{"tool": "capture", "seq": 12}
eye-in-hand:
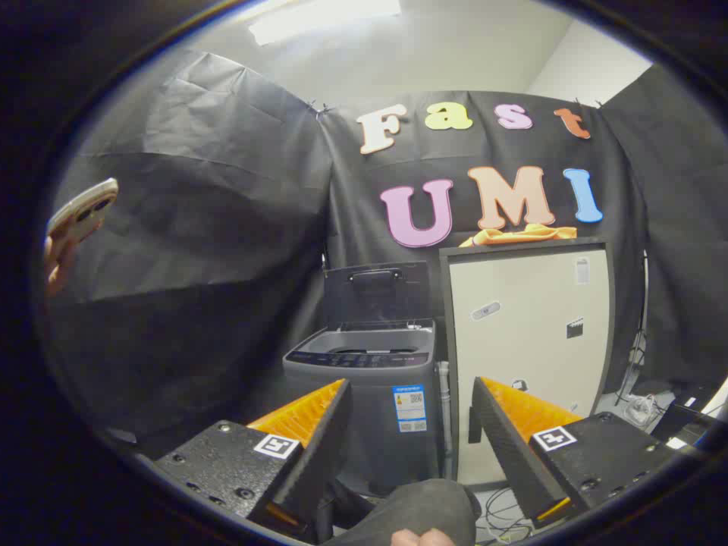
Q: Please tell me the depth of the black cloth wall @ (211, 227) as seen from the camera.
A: Around 0.525 meters
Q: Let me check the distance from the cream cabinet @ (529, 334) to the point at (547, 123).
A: Around 1.187 meters
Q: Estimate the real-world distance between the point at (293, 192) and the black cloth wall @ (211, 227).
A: Around 0.372 meters
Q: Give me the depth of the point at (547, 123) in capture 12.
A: Around 0.737 meters
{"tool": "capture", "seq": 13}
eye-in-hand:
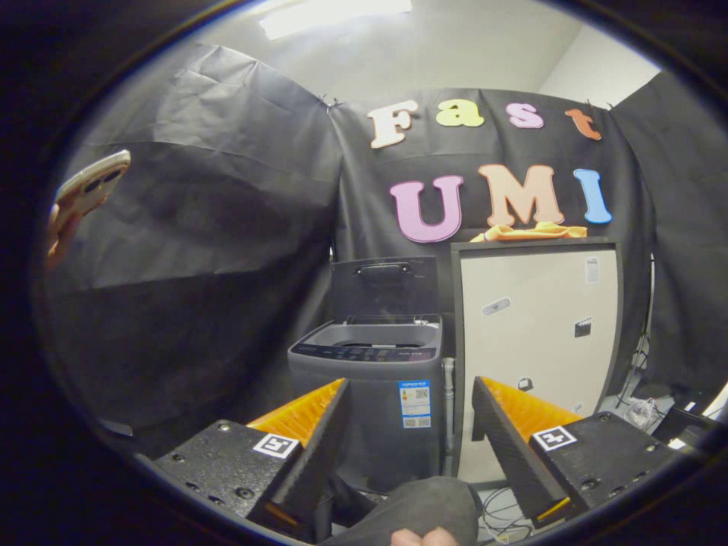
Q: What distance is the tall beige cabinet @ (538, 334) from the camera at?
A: Around 0.360 meters
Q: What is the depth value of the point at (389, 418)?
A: Around 0.453 meters
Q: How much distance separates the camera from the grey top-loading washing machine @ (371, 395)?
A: Around 0.461 meters
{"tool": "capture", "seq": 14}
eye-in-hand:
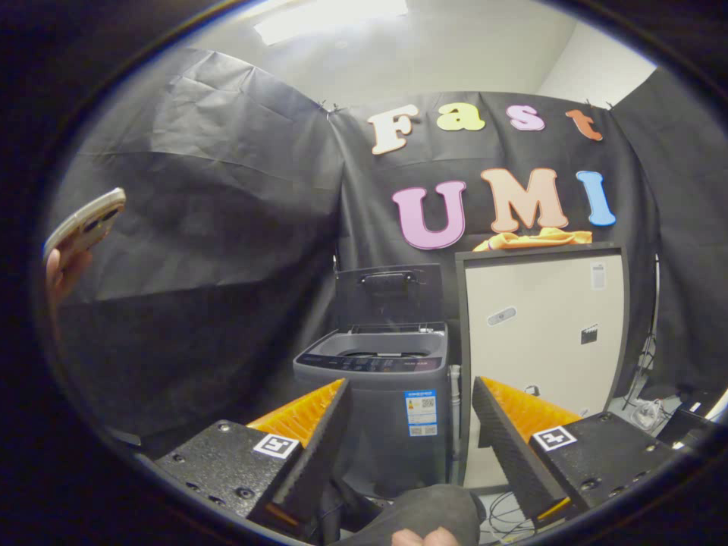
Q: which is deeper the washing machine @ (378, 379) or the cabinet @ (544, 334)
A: The washing machine
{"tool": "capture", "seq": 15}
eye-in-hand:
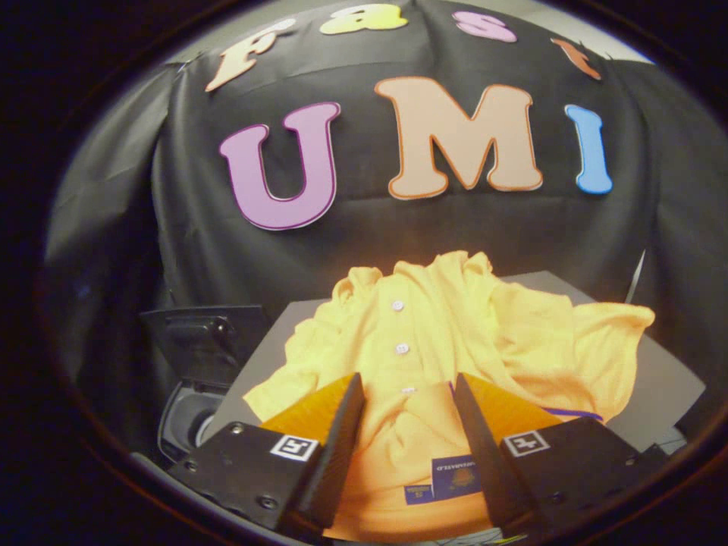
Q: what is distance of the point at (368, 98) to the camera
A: Around 0.361 meters
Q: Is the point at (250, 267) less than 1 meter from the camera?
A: Yep
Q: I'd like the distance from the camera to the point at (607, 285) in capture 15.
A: Around 0.460 meters
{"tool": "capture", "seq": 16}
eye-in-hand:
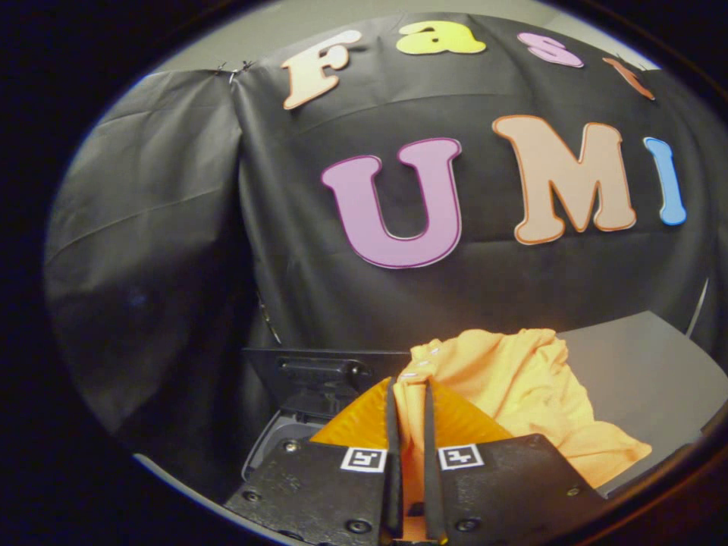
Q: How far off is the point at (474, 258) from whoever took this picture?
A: Around 0.464 meters
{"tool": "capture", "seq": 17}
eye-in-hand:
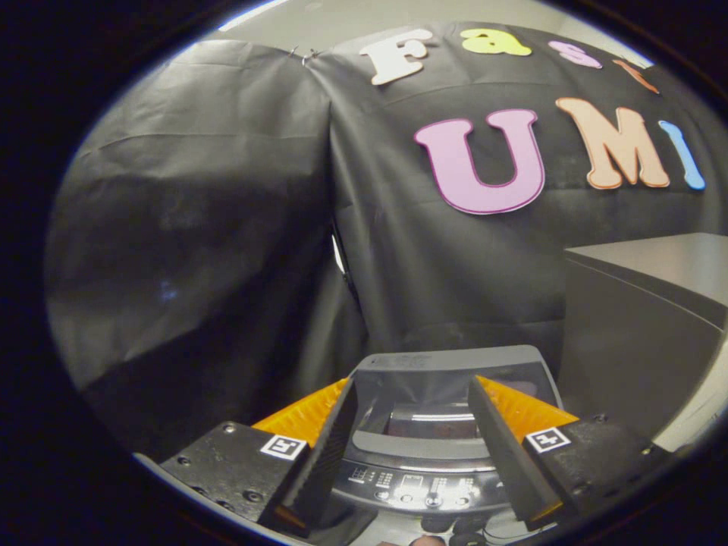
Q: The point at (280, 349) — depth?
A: Around 0.342 meters
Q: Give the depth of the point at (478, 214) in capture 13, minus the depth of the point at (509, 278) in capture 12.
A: 0.463 meters
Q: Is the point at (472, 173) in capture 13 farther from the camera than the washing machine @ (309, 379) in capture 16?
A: Yep
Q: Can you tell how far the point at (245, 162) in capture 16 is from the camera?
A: Around 0.519 meters
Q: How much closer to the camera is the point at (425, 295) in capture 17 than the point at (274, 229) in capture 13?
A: 0.373 meters
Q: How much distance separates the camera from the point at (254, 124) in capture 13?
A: Around 0.583 meters
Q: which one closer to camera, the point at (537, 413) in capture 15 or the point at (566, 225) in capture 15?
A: The point at (537, 413) in capture 15
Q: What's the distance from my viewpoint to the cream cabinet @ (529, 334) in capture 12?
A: Around 0.369 meters
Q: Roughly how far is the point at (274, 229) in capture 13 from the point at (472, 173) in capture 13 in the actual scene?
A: Around 0.756 meters
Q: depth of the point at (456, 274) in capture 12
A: Around 0.413 meters
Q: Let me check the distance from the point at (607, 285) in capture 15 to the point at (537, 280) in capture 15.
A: Around 0.500 meters
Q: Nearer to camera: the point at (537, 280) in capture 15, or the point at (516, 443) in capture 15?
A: The point at (516, 443) in capture 15
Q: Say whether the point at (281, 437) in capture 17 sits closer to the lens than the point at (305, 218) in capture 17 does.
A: Yep
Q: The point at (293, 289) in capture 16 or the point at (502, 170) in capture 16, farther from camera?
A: The point at (293, 289) in capture 16
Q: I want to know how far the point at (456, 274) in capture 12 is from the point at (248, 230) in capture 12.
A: Around 0.561 meters
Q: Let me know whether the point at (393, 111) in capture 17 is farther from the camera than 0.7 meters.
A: Nope
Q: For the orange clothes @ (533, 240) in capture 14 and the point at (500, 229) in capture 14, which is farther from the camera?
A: The point at (500, 229) in capture 14
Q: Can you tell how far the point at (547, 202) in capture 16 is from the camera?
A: Around 0.353 meters
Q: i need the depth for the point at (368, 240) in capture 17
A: Around 0.354 meters
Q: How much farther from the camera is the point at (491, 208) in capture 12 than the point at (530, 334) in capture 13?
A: 0.455 meters
